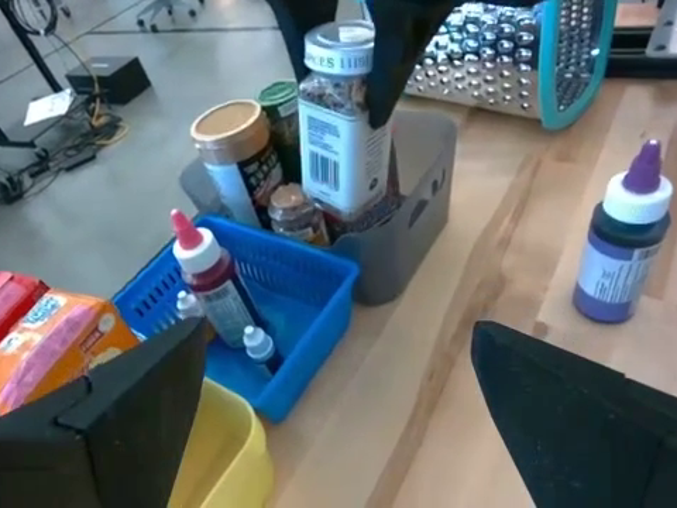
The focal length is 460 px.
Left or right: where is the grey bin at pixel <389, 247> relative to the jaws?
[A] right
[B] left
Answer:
A
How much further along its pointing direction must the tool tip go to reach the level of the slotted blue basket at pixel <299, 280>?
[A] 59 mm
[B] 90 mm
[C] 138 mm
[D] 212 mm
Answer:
D
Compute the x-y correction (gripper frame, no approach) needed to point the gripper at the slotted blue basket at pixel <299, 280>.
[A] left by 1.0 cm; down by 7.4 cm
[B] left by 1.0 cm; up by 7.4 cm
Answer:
A
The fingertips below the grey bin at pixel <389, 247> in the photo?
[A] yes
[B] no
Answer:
A
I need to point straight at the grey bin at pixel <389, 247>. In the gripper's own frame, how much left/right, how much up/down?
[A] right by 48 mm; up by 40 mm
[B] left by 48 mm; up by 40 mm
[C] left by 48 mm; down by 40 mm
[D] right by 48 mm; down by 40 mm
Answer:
D
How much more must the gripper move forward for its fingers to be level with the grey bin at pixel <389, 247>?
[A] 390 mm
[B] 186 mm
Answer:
B
